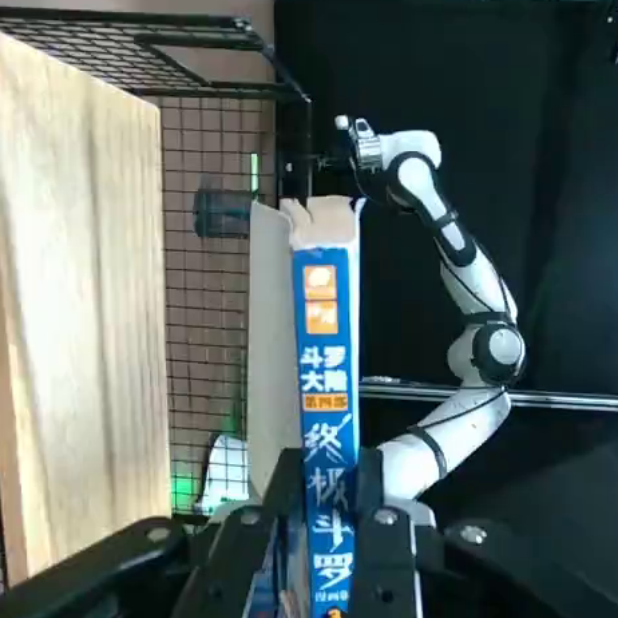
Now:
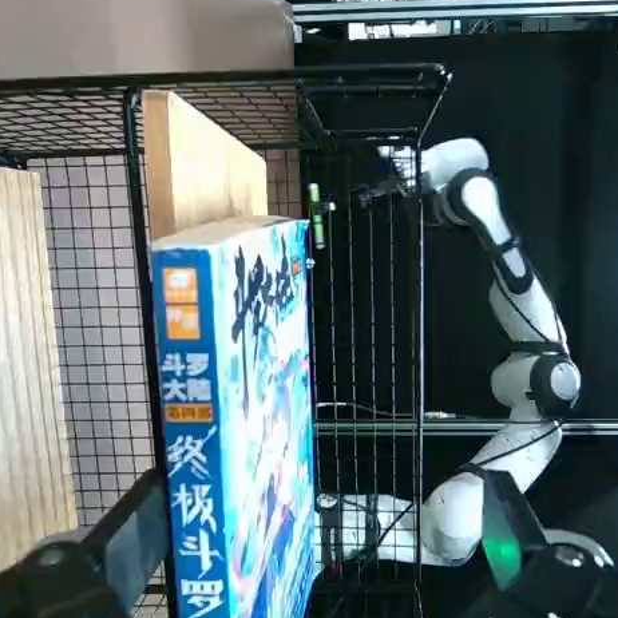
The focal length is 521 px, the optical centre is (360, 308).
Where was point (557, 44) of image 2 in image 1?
[542, 14]
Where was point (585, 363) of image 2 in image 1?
[548, 338]
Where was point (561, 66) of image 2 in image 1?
[545, 36]
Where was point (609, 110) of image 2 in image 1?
[589, 86]
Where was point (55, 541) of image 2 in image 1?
on the gripper
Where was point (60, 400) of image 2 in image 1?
out of view
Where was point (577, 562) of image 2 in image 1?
on the gripper
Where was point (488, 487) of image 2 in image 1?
on the gripper
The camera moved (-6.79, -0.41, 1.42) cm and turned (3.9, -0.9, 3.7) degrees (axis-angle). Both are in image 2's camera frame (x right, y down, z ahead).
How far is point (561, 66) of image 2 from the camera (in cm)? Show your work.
Match in image 1: (545, 36)
Lens distortion: small
With the camera's turn undone = (545, 36) rotated by (-3.9, 0.9, -3.7) degrees = (532, 67)
Shift in x = 532 - 561 = -29 px
Pixels from centre = 532 - 360 = 172 px
Depth = (focal length * move right - pixels from centre * move ahead) / shift = (521 * (-6.79) - 172 * 1.42) / (-29) = (-3537.59 - 244.24) / (-29) = -3781.83 / (-29) = 130.4 cm
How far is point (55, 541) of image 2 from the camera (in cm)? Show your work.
Match in image 1: it moves with the camera, so can't triangulate
Depth by eye ≈ 10.1 cm
